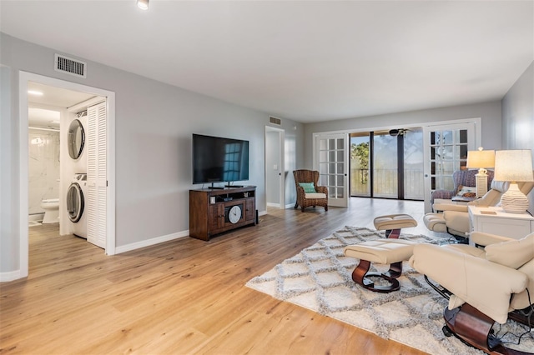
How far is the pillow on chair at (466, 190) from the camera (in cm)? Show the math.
Opposite edges: (456, 194), (475, 194)
Real size ≈ 32.9 cm
Size in the image = 475 − 456 = 19 px
Focal length ≈ 260 px
Distance from the camera = focal length × real size ÷ size in the image = 260 × 32.9 ÷ 19 = 450.2 cm
